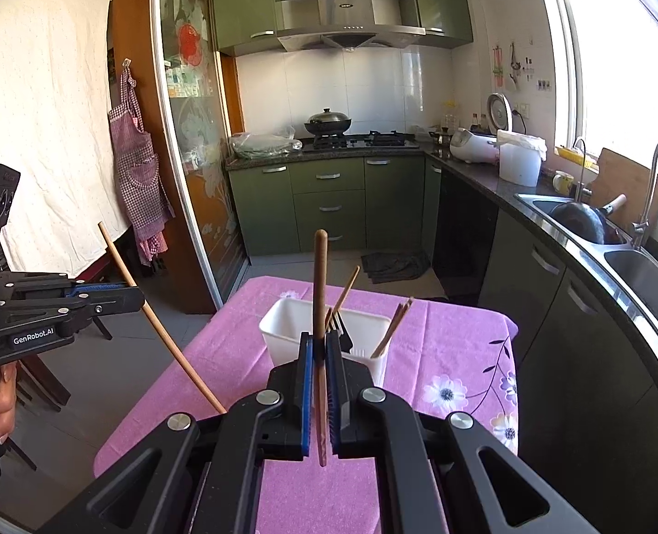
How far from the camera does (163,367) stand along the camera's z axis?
4.228 feet

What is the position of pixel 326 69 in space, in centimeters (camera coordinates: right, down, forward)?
(0.6, -152.8, 179.7)

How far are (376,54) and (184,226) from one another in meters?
1.879

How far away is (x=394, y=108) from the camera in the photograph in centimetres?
196.0

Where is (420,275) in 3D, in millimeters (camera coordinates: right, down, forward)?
(625, 54, 1871)

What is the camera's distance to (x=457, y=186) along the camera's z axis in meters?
1.243

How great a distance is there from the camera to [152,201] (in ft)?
3.815

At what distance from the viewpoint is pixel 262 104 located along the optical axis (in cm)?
193.3

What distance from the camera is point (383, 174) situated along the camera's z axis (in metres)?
1.723

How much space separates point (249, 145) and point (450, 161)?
1247mm

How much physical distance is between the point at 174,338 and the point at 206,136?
1.230 metres

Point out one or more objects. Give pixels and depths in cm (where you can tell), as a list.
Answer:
- darker brown chopstick [319, 283]
- white utensil holder [285, 333]
- apron [138, 173]: 105.7 cm
- pink flowered cloth [454, 360]: 42.6 cm

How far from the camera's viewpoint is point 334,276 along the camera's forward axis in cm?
192.8

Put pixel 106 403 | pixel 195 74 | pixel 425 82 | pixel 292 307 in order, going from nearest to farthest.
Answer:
pixel 292 307 < pixel 106 403 < pixel 195 74 < pixel 425 82

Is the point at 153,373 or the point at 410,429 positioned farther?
the point at 153,373

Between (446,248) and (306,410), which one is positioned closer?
(306,410)

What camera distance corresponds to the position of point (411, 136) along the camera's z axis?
1.939 metres

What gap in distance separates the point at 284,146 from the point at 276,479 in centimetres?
182.7
